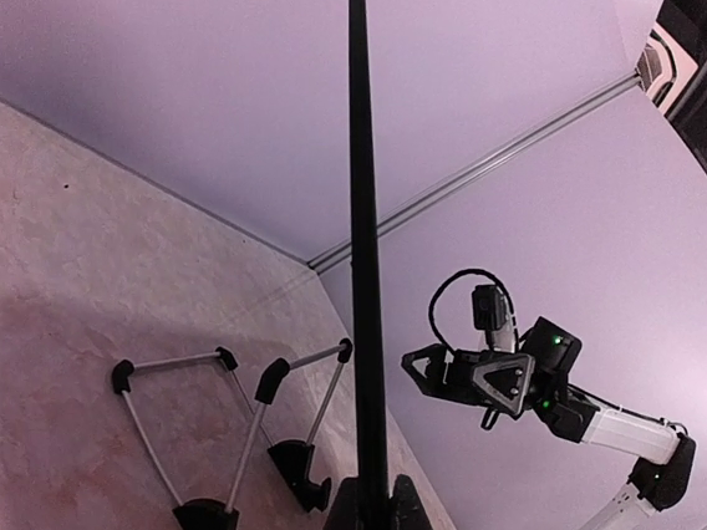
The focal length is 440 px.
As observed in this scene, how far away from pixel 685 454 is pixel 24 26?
0.920 m

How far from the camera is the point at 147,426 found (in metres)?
0.255

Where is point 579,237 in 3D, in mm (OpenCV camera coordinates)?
(492, -63, 873)

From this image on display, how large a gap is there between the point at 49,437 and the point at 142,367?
0.106 metres

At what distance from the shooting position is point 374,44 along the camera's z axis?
1.569 feet

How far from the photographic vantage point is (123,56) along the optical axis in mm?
328

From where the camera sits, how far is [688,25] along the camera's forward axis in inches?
68.22

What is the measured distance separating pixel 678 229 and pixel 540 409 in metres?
0.630

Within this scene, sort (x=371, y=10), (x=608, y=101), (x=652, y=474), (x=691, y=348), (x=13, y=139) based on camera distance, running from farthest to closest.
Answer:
(x=608, y=101), (x=691, y=348), (x=652, y=474), (x=371, y=10), (x=13, y=139)

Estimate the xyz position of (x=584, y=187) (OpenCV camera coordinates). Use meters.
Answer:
(0.519, -0.179, 0.889)

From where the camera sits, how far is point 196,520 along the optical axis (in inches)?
8.72

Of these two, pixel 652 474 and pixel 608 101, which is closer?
pixel 652 474

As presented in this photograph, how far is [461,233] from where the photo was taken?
0.947 meters

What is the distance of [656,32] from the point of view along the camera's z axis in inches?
70.24

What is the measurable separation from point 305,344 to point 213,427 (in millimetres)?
315

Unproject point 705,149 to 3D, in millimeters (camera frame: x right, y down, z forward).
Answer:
(2454, -831, 2319)

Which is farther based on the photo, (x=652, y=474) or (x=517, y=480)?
(x=517, y=480)

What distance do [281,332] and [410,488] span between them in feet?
1.643

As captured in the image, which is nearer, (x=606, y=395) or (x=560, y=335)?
(x=560, y=335)

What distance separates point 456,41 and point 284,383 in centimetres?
49.2

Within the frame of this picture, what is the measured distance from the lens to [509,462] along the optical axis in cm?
81.6

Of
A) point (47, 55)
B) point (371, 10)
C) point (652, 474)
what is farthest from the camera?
point (652, 474)

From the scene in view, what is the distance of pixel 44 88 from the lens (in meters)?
0.302
